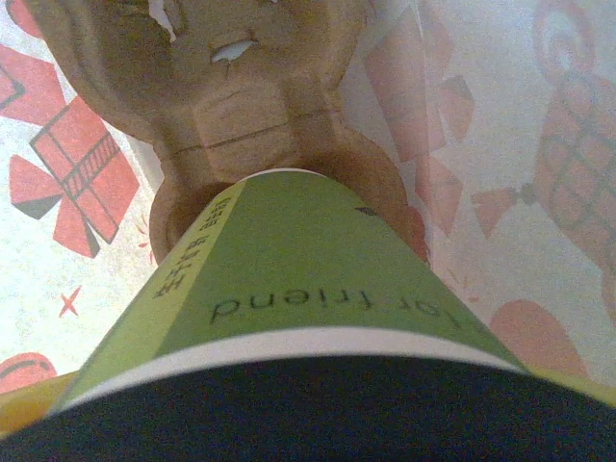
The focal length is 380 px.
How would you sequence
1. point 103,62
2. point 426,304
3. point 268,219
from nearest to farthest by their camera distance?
point 426,304
point 268,219
point 103,62

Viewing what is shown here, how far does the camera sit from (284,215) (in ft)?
0.281

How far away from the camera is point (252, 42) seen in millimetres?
147

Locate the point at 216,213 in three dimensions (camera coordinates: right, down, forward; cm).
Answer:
(-2.2, -0.5, 9.4)

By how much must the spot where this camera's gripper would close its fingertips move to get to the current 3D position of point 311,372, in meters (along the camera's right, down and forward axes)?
(-0.001, -0.019, -0.049)

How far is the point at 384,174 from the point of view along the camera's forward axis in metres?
0.151

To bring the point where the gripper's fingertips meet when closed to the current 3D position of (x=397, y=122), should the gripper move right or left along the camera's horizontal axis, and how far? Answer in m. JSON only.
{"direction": "right", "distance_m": 0.043}

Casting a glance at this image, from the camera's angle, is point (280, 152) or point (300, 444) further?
point (280, 152)

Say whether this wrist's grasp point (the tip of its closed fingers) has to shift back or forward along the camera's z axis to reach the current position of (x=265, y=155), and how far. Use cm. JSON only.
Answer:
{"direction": "forward", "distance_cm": 5.2}

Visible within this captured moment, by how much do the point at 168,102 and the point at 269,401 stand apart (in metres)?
0.130

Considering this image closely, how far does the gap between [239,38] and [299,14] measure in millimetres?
25

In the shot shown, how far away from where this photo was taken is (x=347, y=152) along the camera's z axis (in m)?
0.148

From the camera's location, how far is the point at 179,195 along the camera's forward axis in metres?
0.160

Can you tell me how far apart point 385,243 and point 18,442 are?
67 millimetres

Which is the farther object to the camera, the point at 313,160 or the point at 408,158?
the point at 408,158

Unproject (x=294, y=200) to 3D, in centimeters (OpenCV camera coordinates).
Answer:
(-0.2, -0.8, 9.5)

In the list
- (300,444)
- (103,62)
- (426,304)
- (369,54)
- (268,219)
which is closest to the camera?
(300,444)

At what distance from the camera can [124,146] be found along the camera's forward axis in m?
0.183

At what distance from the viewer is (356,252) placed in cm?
7.3

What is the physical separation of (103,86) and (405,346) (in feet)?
0.454

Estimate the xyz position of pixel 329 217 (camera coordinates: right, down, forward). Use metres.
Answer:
(0.006, -0.003, 0.087)

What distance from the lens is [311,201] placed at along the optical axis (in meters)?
0.095

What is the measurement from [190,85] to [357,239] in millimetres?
103

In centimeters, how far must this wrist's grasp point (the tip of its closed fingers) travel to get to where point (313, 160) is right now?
8.6

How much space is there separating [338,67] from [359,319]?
0.370 feet

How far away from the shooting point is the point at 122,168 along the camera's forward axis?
0.605 ft

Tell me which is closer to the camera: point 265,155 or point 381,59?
point 265,155
